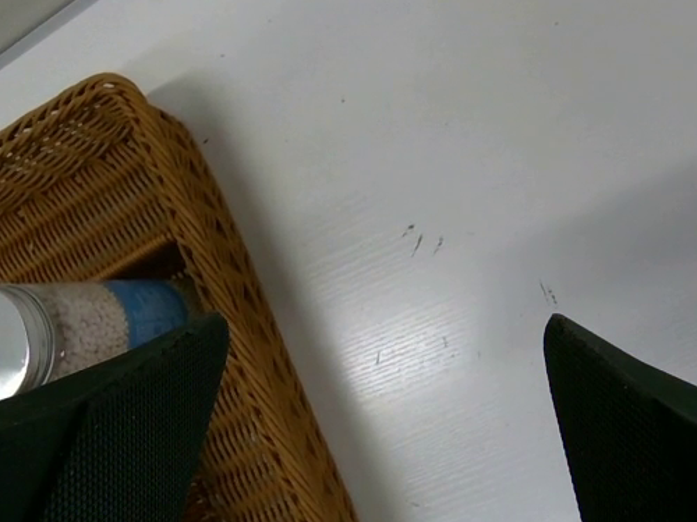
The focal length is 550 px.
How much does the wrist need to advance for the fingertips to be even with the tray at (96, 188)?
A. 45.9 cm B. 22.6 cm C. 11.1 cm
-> B. 22.6 cm
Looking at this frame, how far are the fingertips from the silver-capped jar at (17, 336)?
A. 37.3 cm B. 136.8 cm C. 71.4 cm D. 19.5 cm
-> D. 19.5 cm
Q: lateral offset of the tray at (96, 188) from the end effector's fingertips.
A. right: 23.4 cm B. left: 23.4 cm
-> B. left: 23.4 cm
